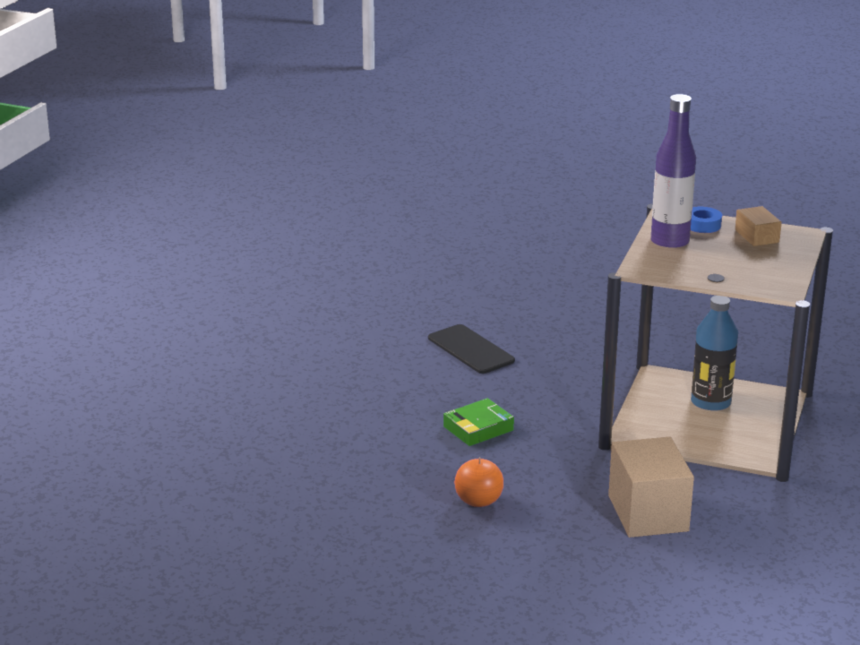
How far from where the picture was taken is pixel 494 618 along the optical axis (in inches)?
89.87

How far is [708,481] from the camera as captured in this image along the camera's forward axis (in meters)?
2.579

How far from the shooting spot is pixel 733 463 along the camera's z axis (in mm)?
2610

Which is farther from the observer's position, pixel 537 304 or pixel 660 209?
pixel 537 304

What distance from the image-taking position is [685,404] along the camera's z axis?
2.767 metres

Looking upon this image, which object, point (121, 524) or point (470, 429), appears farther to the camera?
point (470, 429)

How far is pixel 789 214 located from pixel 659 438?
1089 millimetres

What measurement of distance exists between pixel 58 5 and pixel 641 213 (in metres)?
1.991

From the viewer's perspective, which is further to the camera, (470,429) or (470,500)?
(470,429)

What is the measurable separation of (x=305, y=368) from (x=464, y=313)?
1.107ft

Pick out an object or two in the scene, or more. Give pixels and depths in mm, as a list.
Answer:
- phone [471,348]: 2928 mm
- bottle [715,357]: 2705 mm

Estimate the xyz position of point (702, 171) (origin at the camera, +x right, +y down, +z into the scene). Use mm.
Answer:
(582, -322, 3645)

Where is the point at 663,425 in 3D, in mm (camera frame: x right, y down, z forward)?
(370, 164, 2708)

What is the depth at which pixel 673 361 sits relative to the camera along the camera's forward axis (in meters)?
2.908

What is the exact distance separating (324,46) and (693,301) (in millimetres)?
1612

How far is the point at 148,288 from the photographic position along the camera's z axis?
314.9 centimetres

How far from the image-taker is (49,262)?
3.241m

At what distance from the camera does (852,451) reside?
2.657 m
